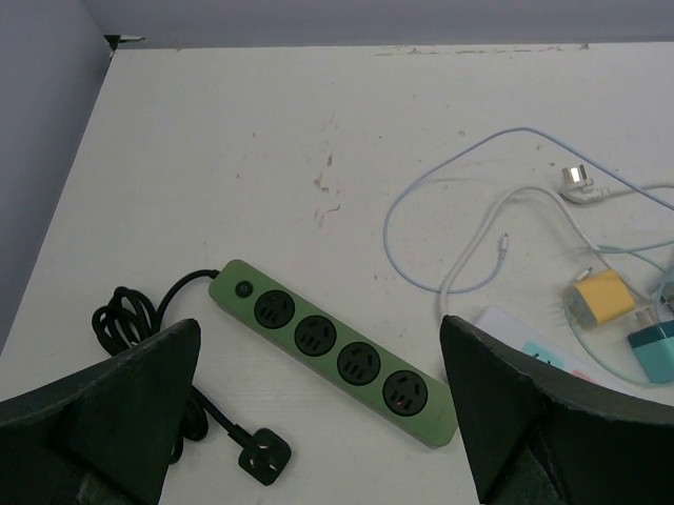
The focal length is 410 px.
What's the range from the camera to point [334, 164]? [inches]
=> Roughly 18.6 in
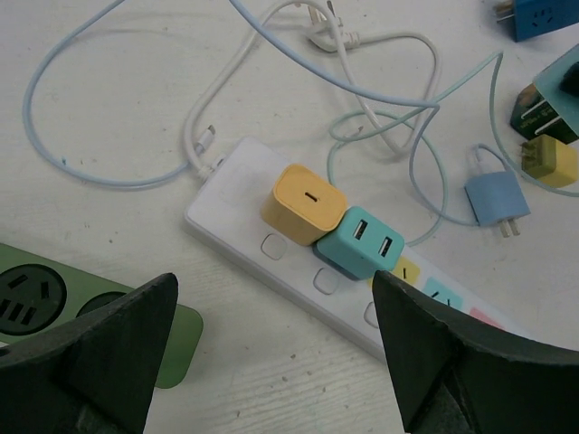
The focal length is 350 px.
What's the range from the camera to point [362, 231]? [inches]
=> Roughly 7.9 in
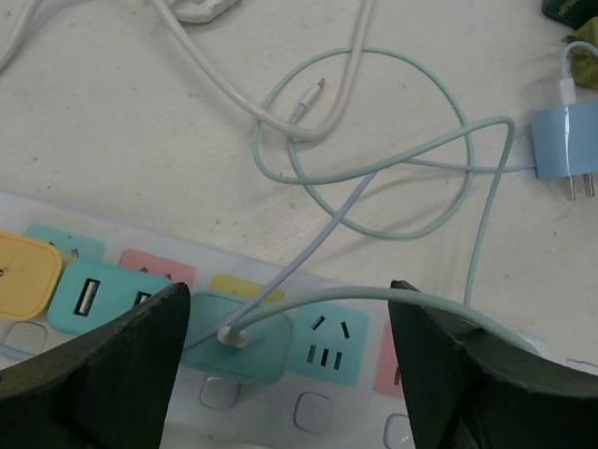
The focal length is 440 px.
What's the range from the camera to point [106, 47]? [inches]
=> Roughly 9.9 in
